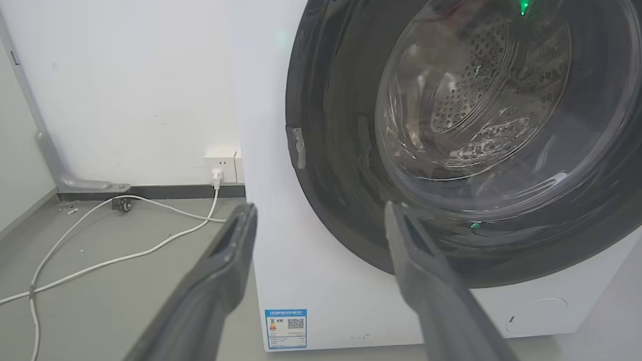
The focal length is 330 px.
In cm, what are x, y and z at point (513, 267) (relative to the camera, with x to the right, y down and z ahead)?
(26.7, 12.1, 44.0)

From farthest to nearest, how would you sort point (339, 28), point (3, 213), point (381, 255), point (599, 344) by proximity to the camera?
1. point (3, 213)
2. point (599, 344)
3. point (381, 255)
4. point (339, 28)

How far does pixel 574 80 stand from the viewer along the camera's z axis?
38.8cm

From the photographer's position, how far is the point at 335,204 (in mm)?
391

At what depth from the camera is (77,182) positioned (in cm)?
106.1

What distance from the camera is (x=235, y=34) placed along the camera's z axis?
32.2 centimetres

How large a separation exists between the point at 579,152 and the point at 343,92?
329 millimetres

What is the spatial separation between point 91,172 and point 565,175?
1.264 meters

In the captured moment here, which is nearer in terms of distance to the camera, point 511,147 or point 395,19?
point 395,19

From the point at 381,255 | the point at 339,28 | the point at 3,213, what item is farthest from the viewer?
the point at 3,213

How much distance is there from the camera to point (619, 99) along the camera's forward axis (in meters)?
0.366

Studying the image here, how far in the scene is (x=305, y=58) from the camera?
0.310 meters

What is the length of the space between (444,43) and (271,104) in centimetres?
20.4

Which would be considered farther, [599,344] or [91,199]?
[91,199]

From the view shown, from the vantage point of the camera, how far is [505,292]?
0.538 metres

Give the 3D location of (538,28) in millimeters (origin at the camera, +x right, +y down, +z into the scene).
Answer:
(245, -172, 360)

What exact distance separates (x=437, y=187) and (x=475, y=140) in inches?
3.20

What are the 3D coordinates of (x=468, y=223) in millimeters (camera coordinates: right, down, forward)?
(199, 58, 434)

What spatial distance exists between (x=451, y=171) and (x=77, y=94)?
1045mm

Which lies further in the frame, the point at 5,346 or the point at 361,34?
the point at 5,346

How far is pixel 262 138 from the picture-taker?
376 millimetres

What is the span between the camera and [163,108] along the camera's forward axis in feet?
3.228

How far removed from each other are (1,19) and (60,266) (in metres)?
0.667
